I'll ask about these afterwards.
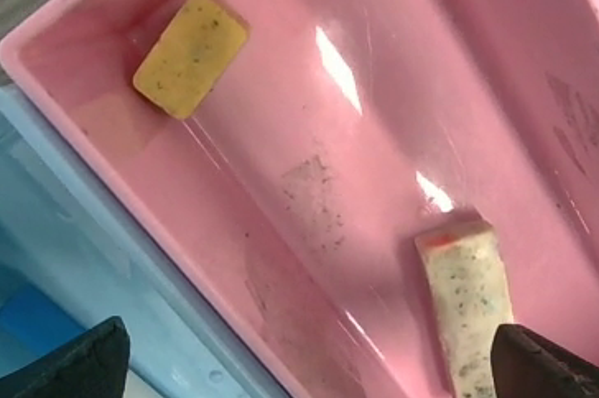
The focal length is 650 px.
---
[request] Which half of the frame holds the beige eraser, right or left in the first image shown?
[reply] Left.
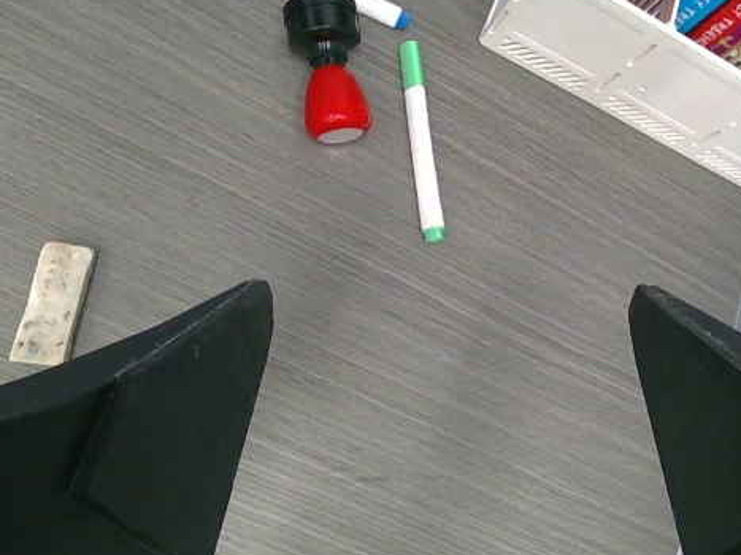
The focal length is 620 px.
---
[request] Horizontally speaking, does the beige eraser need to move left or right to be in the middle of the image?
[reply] Right.
